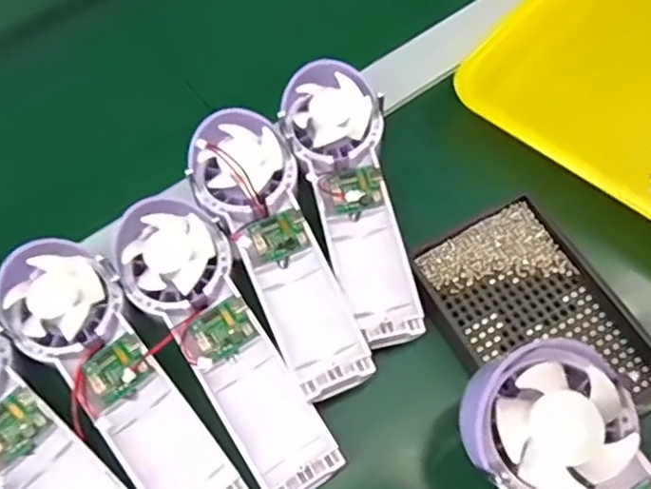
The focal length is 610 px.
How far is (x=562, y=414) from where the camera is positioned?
228 mm

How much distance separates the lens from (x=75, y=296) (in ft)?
1.085

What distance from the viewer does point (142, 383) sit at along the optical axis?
0.333m

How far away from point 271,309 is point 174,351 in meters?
0.057

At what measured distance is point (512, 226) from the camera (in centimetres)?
36.8

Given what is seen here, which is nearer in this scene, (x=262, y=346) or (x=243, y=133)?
(x=262, y=346)

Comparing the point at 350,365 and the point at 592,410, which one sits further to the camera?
the point at 350,365

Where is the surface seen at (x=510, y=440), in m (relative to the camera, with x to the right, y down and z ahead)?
(0.069, 0.072, 0.228)

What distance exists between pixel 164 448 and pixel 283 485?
2.64 inches

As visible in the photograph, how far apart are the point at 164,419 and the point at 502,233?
219 mm

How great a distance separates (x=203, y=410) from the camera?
318 millimetres

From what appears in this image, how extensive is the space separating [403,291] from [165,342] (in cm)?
13.4

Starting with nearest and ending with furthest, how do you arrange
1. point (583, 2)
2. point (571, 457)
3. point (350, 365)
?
point (571, 457)
point (350, 365)
point (583, 2)

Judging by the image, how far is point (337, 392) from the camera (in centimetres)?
31.4

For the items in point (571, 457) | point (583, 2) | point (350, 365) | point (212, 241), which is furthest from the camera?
point (583, 2)

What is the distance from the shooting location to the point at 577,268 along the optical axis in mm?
355

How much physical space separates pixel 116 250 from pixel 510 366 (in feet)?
0.724

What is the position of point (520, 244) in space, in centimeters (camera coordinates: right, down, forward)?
(11.5, 0.0, 36.3)

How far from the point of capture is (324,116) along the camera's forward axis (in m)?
0.374

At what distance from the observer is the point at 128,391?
0.331 m

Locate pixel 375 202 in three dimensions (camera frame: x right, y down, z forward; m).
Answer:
(0.030, -0.025, 0.366)

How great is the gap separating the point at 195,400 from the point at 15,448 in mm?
95

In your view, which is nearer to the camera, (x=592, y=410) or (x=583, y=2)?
(x=592, y=410)
